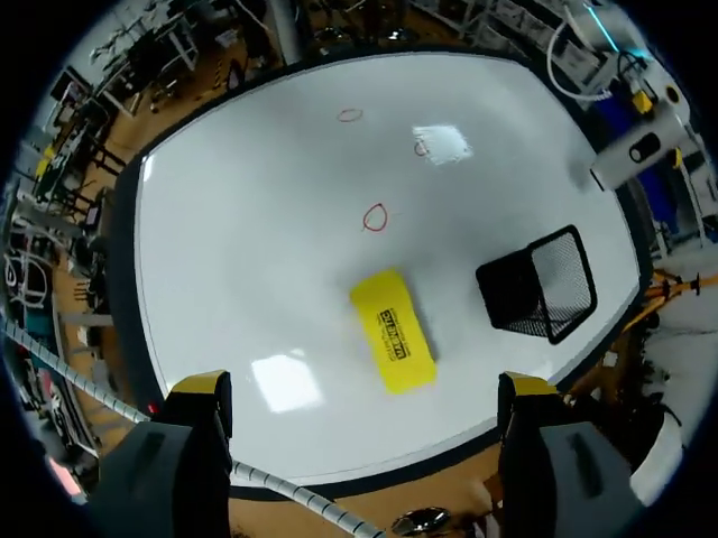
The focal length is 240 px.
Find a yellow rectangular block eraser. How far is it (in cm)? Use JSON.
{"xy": [379, 297], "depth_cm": 20.6}
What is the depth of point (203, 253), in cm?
23.8
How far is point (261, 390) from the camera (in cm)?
21.9
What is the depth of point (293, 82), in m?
0.28
